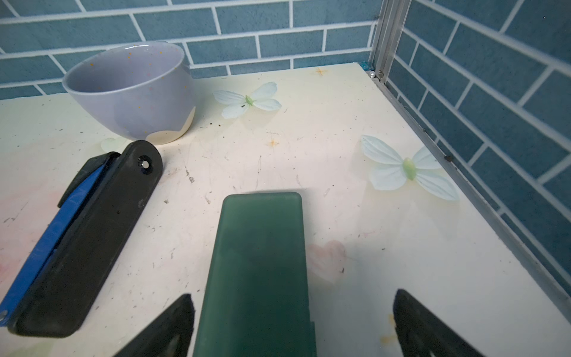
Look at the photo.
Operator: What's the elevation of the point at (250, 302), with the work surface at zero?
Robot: It's 27 millimetres up.
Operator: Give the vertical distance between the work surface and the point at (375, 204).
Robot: Its height is 0 millimetres.
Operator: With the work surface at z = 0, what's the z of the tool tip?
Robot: The tips are 62 millimetres up.
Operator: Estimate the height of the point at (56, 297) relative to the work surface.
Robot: Its height is 27 millimetres.
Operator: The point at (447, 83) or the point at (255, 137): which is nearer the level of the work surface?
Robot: It's the point at (255, 137).
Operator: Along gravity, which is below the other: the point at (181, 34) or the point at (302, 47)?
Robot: It's the point at (302, 47).
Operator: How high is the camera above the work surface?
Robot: It's 167 millimetres up.
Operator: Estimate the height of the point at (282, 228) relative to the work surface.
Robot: Its height is 28 millimetres.
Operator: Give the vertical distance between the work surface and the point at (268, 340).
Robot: Its height is 27 millimetres.
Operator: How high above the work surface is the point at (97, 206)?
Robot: Its height is 37 millimetres.
